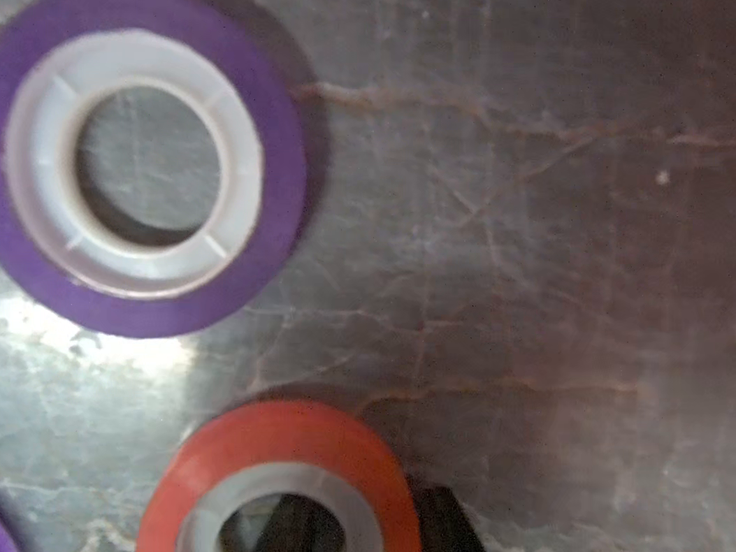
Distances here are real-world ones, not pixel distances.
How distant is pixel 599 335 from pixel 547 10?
5.9cm

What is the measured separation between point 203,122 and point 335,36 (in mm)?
27

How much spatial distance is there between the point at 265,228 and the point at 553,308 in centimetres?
5.9

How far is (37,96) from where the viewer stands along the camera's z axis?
0.230 feet

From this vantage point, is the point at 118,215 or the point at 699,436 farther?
the point at 699,436

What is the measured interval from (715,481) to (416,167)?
95mm

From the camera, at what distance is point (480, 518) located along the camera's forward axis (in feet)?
0.34

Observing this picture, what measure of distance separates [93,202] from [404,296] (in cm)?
5.8

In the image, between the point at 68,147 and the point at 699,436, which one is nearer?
the point at 68,147

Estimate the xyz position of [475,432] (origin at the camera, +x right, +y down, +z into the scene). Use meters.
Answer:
(0.022, 0.030, 0.100)

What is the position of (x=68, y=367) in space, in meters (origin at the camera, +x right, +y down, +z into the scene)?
(-0.056, 0.016, 0.088)

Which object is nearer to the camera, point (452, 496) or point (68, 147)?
point (68, 147)

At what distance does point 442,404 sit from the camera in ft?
0.32

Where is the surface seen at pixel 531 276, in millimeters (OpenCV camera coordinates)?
(32, 0, 93)

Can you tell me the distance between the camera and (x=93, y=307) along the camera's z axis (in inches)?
3.09

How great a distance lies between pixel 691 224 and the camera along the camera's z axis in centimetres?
9.4

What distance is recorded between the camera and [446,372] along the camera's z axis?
0.316ft

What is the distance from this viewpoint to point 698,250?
0.10m

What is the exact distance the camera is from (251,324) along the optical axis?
0.09 metres

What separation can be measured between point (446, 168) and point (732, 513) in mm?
101

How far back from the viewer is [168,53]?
0.232 ft
